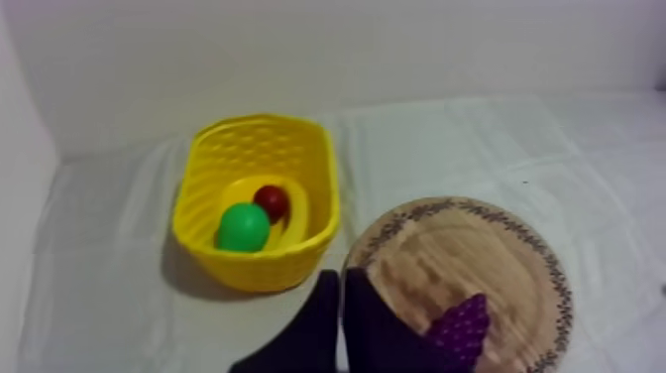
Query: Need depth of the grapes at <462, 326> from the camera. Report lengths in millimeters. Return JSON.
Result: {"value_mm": 427}
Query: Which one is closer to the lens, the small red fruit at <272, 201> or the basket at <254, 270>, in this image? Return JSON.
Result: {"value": "basket"}
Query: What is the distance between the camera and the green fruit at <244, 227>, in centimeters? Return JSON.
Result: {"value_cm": 47}
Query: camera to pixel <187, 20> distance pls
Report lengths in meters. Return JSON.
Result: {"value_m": 0.54}
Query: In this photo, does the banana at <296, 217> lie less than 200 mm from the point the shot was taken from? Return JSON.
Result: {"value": false}
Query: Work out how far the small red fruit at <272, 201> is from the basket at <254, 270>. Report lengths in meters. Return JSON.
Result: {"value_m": 0.14}
